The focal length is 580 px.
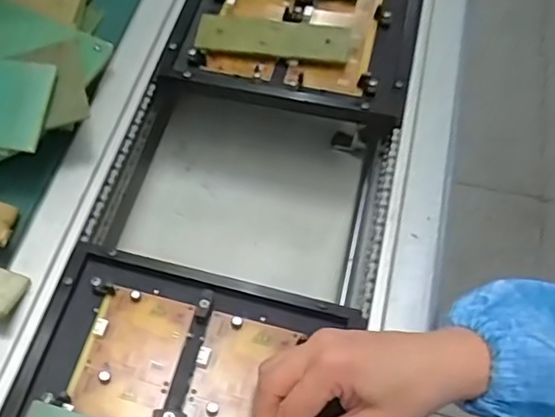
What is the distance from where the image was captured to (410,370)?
1.155 ft

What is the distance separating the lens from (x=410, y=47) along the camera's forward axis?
2.223 ft

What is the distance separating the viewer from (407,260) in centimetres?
47.7

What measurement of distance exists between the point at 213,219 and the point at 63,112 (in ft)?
0.68

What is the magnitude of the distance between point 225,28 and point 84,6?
0.496ft

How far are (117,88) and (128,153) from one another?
64 mm

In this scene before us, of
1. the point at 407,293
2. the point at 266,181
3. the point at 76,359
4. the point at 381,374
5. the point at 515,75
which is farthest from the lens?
the point at 515,75

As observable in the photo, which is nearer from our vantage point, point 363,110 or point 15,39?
point 15,39

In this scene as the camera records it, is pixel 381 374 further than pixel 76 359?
No

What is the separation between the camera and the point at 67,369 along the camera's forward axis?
397 millimetres

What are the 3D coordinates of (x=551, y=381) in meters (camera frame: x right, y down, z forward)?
(0.149, 0.098, 0.351)

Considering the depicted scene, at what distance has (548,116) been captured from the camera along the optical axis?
1.67 metres

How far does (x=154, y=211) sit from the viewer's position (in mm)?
633

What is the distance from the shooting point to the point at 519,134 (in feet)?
5.42

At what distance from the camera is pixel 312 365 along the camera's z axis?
0.35m

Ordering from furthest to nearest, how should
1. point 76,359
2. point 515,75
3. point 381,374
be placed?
point 515,75
point 76,359
point 381,374

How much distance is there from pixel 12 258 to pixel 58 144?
0.12 m

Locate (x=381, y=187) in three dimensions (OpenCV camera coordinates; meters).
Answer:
(0.088, -0.015, 0.557)

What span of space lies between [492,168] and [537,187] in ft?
0.78

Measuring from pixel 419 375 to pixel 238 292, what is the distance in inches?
5.88

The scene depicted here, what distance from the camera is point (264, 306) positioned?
44.5 centimetres

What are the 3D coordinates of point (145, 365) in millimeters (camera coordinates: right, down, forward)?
(-96, 115, 406)

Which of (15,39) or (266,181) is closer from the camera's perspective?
(15,39)
